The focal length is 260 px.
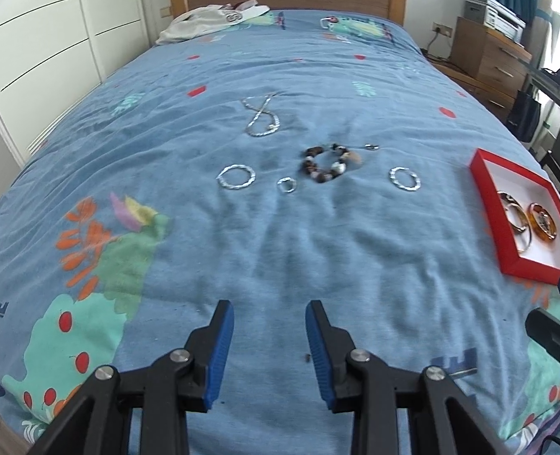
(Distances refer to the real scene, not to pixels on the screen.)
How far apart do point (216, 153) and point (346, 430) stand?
0.327 metres

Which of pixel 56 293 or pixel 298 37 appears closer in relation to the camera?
pixel 56 293

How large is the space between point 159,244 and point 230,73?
46.5cm

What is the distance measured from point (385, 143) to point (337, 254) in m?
0.204

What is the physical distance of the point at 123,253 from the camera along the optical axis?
0.234m

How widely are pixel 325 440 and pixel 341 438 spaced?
0.49 inches

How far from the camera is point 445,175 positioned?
0.299 meters

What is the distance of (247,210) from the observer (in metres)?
0.263

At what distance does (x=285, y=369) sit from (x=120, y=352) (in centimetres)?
14.2

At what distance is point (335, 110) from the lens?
38.6 cm

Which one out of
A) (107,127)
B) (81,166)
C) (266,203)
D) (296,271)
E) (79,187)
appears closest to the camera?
(296,271)

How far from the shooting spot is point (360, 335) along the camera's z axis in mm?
185

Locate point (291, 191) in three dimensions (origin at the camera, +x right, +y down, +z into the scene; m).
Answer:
(0.012, -0.040, 0.279)

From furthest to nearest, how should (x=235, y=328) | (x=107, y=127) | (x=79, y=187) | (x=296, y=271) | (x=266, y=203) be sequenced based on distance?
(x=107, y=127)
(x=79, y=187)
(x=266, y=203)
(x=296, y=271)
(x=235, y=328)

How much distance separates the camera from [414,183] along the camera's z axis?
28.2cm

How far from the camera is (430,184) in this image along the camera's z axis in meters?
0.283

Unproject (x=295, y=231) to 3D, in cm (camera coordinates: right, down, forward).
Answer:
(1.5, 0.3, 24.7)

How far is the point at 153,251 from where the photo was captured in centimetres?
23.6

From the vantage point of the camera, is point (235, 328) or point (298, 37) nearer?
point (235, 328)

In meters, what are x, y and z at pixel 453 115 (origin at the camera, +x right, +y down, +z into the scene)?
(0.397, -0.260, 0.447)

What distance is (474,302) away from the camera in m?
0.192

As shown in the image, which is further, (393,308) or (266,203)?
(266,203)

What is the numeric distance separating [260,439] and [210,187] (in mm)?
252
